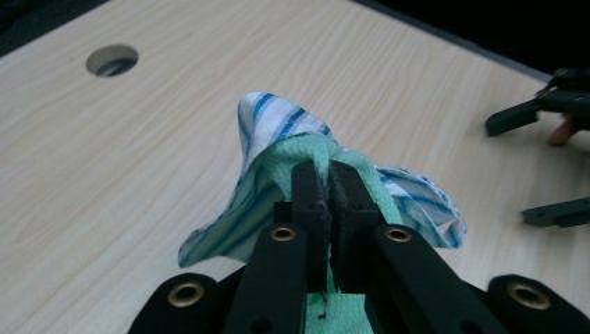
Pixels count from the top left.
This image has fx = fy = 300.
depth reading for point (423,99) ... 11.9 in.
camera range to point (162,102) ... 11.0 in.
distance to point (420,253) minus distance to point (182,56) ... -9.8 in.
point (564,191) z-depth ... 10.1 in.
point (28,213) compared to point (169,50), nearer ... Point (28,213).
